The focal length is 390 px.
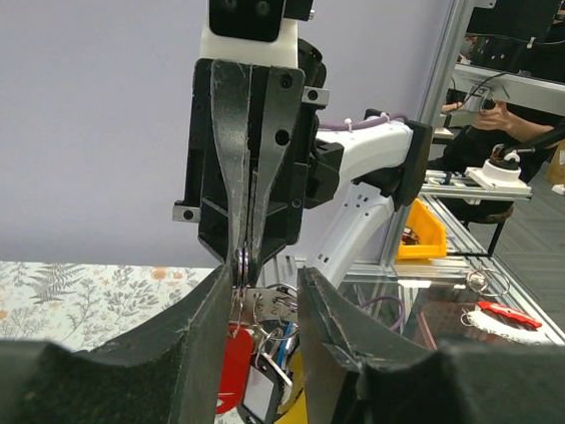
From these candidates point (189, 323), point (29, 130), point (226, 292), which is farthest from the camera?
point (29, 130)

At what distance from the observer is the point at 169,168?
2.483 ft

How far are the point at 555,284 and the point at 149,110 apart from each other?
8.948 feet

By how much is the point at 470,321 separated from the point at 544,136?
0.779 metres

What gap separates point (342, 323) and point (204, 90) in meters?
0.167

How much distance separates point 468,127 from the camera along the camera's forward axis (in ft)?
4.425

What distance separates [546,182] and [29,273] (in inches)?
184.14

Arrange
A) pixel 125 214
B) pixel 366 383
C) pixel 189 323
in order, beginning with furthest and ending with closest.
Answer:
pixel 125 214
pixel 189 323
pixel 366 383

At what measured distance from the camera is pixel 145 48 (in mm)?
655

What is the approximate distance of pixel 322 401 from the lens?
9.0cm

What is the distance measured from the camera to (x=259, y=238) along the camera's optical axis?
167mm

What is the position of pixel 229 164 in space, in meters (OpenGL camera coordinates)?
(-0.025, 0.022, -0.187)

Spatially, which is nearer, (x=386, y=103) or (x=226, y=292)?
(x=226, y=292)

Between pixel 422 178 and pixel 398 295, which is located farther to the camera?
pixel 398 295

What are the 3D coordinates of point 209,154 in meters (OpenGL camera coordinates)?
(-0.041, 0.032, -0.219)

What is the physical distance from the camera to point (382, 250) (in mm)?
882

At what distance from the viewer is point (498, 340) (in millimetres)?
718

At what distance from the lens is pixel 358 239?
1.765 feet

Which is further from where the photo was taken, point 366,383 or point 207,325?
point 207,325

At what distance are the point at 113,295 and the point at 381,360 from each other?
73.5 centimetres

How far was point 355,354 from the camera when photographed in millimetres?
68

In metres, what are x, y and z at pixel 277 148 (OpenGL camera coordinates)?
(-0.002, 0.032, -0.197)

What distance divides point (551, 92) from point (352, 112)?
19.29 inches
